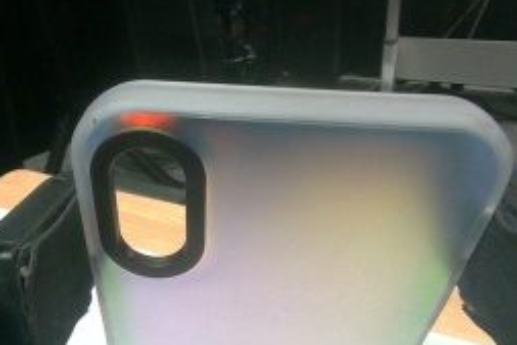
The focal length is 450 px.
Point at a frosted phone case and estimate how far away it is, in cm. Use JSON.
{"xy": [354, 180], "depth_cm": 6.9}
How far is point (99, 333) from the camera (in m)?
0.38
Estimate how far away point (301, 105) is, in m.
0.07
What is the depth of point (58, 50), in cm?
140.9
